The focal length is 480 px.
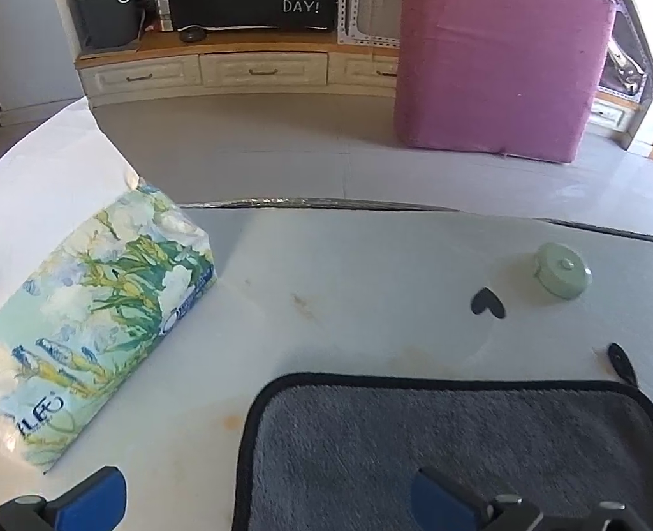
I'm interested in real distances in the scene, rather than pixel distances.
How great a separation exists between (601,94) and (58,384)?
7.407ft

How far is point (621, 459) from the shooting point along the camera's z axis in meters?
0.254

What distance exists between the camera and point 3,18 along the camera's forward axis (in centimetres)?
136.8

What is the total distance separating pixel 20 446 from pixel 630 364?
0.415 meters

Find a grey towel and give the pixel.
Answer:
(453, 445)

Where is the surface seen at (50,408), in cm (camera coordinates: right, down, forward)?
(-13.9, 6.8, 20.2)

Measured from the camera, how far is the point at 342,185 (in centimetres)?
152.2

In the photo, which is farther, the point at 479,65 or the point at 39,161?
the point at 479,65

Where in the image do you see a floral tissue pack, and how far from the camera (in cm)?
[85,330], 22.7 cm

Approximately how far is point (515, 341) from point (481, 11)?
1381mm

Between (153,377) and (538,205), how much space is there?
1595 mm

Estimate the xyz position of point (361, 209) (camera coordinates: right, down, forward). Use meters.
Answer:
(0.028, -0.045, 0.382)

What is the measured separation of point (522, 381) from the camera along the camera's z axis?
29.0 centimetres

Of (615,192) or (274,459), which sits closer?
(274,459)

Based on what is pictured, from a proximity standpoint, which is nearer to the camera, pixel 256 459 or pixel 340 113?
pixel 256 459

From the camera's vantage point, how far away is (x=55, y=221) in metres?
0.230

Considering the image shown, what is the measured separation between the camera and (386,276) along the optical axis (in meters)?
0.340

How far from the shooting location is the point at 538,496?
0.238 meters

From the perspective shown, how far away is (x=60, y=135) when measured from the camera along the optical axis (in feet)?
0.757
